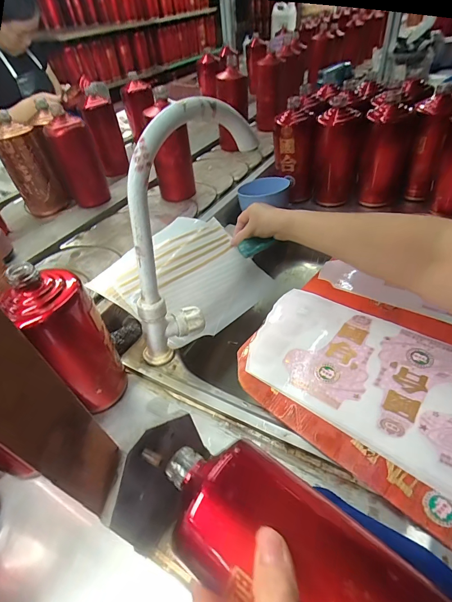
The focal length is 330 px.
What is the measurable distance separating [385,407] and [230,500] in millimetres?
231

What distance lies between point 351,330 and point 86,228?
51.2cm

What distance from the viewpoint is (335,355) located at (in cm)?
40.9

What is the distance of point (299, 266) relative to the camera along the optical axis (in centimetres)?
67.2

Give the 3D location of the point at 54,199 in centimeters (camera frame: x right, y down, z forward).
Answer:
(-35.7, -21.2, 67.8)

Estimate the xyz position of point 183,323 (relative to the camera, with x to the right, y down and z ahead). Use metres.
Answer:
(-0.055, 0.029, 0.426)

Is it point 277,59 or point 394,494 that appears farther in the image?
point 277,59

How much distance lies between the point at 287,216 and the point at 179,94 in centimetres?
72.6

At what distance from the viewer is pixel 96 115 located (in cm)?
70.1

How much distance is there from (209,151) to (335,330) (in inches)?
24.54

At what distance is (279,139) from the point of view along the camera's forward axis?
0.61 meters

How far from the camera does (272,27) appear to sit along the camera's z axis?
57.8cm

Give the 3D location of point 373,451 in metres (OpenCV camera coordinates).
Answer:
(0.144, 0.148, 0.320)

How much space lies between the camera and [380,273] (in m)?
0.42

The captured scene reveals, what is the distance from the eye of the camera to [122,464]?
0.23 m

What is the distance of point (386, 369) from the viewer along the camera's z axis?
1.258 feet

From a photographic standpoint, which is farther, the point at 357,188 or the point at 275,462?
the point at 357,188

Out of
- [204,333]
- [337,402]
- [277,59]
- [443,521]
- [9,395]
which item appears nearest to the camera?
[9,395]

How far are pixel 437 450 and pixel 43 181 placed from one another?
2.491ft

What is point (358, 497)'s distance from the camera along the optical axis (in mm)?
305

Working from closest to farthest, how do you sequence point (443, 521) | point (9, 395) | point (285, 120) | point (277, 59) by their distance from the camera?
point (9, 395)
point (443, 521)
point (285, 120)
point (277, 59)

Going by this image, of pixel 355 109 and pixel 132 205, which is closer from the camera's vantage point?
pixel 132 205

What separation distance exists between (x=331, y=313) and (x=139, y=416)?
29.2 centimetres
